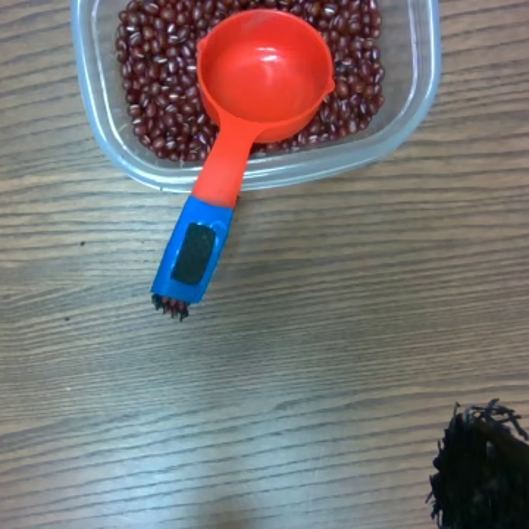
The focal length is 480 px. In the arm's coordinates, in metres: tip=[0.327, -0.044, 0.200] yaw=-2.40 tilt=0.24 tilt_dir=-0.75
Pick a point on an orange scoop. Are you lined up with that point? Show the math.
Orange scoop: at (265, 56)
Spot straight below the gripper: (221, 257)
Error right in the image ≈ 0.022 m
Error up in the image ≈ 0.111 m
Image right, in the arm's axes = (cos(yaw), sin(yaw)) = (cos(-2.40), sin(-2.40)) = (-0.737, -0.675)
Image up, in the arm's axes = (-sin(yaw), cos(yaw)) = (0.675, -0.737)
Move = error right * image right + error up * image up = 0.022 * (-0.737, -0.675) + 0.111 * (0.675, -0.737) = (0.059, -0.097) m
New position = tip + move = (0.327, -0.044) + (0.059, -0.097) = (0.386, -0.141) m
Length of the move = sqrt(0.059^2 + (-0.097)^2) = 0.114 m
Lined up (within 0.02 m)? 0.114 >= 0.02, so no
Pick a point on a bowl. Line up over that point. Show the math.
Bowl: at (409, 38)
Spot straight below the gripper: (221, 257)
Error right in the image ≈ 0.084 m
Error up in the image ≈ 0.113 m
Image right, in the arm's axes = (cos(yaw), sin(yaw)) = (cos(-2.40), sin(-2.40)) = (-0.737, -0.675)
Image up, in the arm's axes = (-sin(yaw), cos(yaw)) = (0.675, -0.737)
Move = error right * image right + error up * image up = 0.084 * (-0.737, -0.675) + 0.113 * (0.675, -0.737) = (0.014, -0.140) m
New position = tip + move = (0.327, -0.044) + (0.014, -0.140) = (0.341, -0.184) m
Length of the move = sqrt(0.014^2 + (-0.140)^2) = 0.141 m
Lined up already (within 0.02 m)? 0.141 >= 0.02, so no
